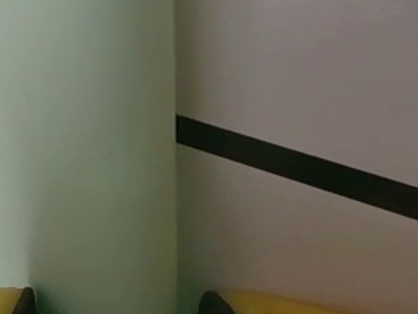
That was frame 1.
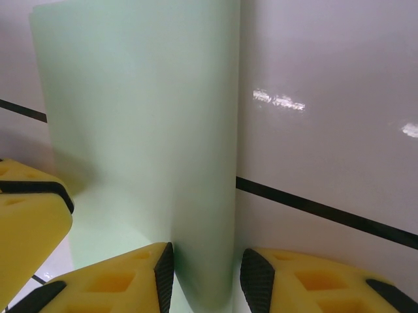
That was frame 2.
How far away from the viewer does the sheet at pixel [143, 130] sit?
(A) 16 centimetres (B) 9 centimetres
(B)

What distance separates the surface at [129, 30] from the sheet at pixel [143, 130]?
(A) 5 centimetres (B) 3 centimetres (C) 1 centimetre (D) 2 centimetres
(B)

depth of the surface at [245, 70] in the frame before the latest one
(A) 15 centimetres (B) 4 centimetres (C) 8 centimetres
(C)

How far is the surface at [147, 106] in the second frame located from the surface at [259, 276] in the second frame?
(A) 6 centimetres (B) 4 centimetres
(A)

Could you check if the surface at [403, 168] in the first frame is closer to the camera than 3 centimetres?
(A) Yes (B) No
(B)

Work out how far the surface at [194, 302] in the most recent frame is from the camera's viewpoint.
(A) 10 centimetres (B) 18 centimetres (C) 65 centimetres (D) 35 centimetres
(A)

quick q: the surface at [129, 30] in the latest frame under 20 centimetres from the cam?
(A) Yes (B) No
(A)

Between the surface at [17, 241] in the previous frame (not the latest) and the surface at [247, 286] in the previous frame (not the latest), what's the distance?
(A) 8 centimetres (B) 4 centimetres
(B)

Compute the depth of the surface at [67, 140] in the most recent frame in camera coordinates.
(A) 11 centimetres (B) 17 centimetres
(A)

